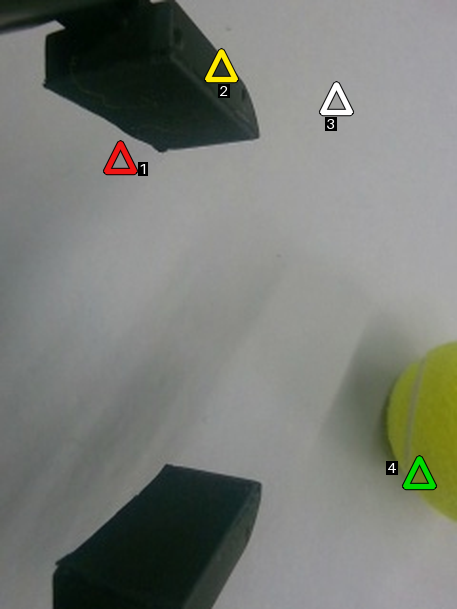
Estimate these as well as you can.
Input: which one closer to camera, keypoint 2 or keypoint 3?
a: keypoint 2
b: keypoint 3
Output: a
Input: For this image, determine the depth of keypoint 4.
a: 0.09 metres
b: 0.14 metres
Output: b
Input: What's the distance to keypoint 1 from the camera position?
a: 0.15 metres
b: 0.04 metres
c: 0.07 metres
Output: a
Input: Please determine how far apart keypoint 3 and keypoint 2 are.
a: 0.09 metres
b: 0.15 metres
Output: b
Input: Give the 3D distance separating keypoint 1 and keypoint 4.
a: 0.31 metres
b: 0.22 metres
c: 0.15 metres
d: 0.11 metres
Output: c
